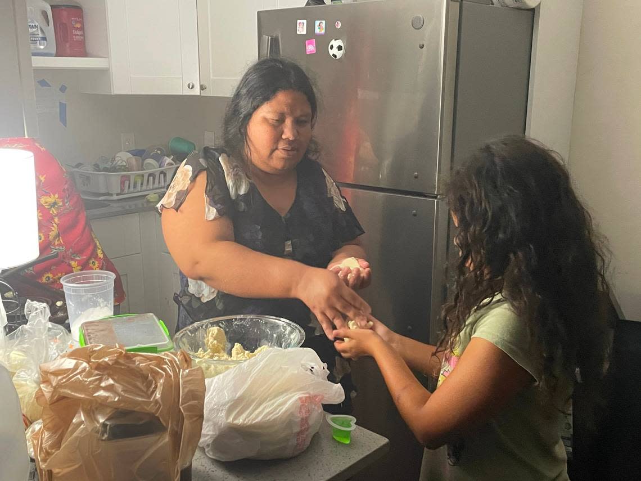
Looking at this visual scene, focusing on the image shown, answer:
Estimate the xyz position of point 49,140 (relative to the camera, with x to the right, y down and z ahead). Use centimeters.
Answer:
(-102, -37, 234)

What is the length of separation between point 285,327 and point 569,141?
1260 millimetres

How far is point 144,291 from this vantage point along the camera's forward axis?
2.19m

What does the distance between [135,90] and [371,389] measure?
4.43ft

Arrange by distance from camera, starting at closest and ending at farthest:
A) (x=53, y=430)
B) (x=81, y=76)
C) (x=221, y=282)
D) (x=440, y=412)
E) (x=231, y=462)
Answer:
(x=53, y=430), (x=231, y=462), (x=440, y=412), (x=221, y=282), (x=81, y=76)

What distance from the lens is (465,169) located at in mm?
972

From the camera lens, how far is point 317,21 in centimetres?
167

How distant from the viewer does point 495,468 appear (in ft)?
3.10

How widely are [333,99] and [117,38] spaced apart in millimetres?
941

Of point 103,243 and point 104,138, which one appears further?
point 104,138

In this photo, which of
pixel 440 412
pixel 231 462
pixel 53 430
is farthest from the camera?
pixel 440 412

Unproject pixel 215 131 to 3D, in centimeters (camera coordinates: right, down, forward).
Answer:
(-42, -44, 249)

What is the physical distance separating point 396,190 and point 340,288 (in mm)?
323

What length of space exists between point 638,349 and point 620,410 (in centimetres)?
16

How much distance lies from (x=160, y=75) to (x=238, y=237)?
1.17m

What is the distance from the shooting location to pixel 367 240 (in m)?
1.69

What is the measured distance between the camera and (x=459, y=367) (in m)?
0.91

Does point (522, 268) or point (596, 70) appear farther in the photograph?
point (596, 70)

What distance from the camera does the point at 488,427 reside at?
3.07 feet

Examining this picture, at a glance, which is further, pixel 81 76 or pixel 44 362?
pixel 81 76

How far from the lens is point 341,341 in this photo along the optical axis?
1.28 m

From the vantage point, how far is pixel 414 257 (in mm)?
1605

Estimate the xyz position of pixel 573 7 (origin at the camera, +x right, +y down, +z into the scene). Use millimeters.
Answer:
(731, -672, 1796)
